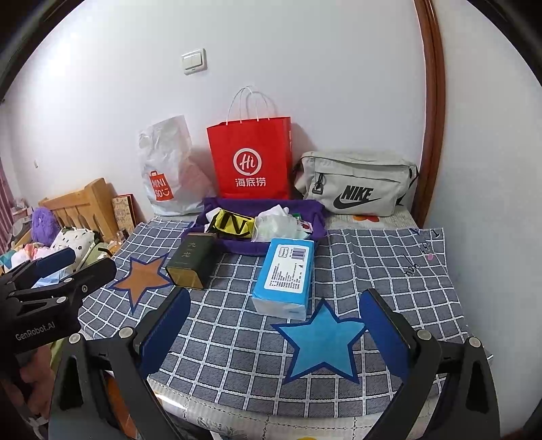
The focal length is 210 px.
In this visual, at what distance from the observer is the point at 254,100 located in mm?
576

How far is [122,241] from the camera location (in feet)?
2.690

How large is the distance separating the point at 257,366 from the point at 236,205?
0.480 metres

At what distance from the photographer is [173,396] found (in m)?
0.219

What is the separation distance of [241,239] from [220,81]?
1.721 feet

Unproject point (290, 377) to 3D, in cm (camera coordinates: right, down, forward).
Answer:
(2.2, 21.8, 25.3)

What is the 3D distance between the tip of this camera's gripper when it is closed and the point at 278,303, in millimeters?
206

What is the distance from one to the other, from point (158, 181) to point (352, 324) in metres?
0.632

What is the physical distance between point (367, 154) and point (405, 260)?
0.359m

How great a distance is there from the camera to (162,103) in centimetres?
59.3

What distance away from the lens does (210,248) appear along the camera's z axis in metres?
0.438

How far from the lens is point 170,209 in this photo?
2.086 ft

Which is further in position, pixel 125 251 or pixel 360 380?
pixel 125 251

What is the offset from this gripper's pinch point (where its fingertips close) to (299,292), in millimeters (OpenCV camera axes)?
(38, 63, 196)

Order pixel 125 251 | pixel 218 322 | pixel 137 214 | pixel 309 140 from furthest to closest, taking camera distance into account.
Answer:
pixel 137 214 → pixel 309 140 → pixel 125 251 → pixel 218 322

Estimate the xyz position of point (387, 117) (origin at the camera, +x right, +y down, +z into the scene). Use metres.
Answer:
(0.368, -0.371, 0.539)

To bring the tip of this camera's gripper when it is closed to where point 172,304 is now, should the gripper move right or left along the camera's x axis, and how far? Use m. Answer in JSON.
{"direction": "left", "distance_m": 0.051}

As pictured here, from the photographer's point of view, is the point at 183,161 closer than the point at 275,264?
No

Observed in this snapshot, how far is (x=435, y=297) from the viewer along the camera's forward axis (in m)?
0.323

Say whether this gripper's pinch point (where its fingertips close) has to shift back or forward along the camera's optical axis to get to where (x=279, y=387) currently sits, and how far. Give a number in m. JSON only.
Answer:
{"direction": "forward", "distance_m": 0.112}

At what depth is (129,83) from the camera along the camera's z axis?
1.758 feet

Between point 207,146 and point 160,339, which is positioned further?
point 207,146

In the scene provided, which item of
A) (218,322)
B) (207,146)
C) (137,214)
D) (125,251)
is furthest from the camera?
(137,214)

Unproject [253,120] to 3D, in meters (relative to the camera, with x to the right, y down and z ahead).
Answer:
(-0.071, -0.353, 0.600)

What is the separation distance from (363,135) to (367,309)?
0.652 m

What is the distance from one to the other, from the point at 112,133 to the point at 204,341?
38.44 inches

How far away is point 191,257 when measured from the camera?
0.401m
